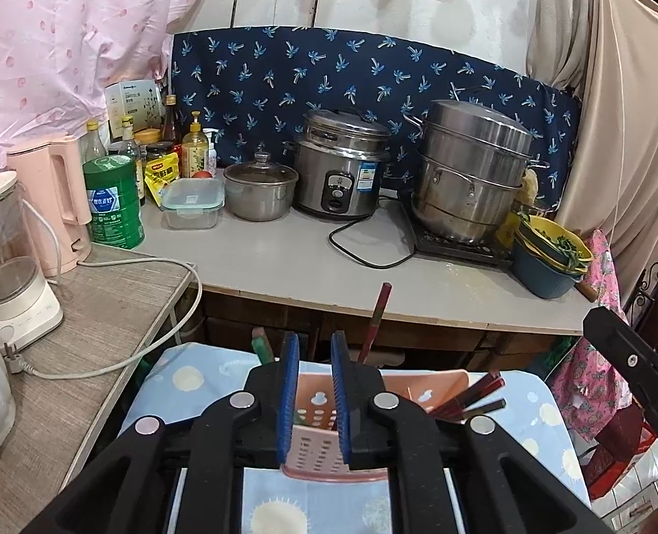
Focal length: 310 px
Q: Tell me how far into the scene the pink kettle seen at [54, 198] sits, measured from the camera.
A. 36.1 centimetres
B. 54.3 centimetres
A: A
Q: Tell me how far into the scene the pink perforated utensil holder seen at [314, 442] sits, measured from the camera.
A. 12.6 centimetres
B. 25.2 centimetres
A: B
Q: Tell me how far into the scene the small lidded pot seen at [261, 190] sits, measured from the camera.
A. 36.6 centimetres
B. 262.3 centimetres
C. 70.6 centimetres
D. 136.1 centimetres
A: C
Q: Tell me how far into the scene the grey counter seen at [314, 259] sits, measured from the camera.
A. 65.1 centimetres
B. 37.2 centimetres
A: A
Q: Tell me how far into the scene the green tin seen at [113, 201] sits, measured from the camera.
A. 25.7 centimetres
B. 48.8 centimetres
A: B
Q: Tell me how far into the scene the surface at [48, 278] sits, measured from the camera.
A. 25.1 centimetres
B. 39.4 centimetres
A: B
